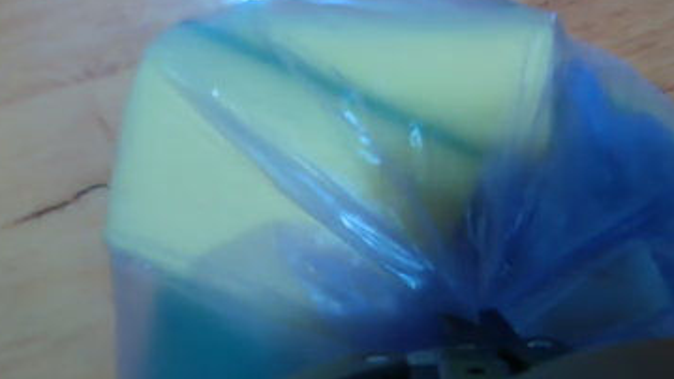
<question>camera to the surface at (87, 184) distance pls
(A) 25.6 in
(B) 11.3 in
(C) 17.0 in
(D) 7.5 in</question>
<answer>(C) 17.0 in</answer>
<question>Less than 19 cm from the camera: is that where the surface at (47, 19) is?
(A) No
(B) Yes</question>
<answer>(A) No</answer>
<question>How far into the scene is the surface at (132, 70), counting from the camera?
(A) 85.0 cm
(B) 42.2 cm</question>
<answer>(B) 42.2 cm</answer>
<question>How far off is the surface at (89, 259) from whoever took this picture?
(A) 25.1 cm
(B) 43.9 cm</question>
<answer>(B) 43.9 cm</answer>
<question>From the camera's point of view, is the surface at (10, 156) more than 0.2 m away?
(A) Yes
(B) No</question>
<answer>(A) Yes</answer>
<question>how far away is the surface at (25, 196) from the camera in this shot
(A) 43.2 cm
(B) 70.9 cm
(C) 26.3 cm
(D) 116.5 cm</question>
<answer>(A) 43.2 cm</answer>
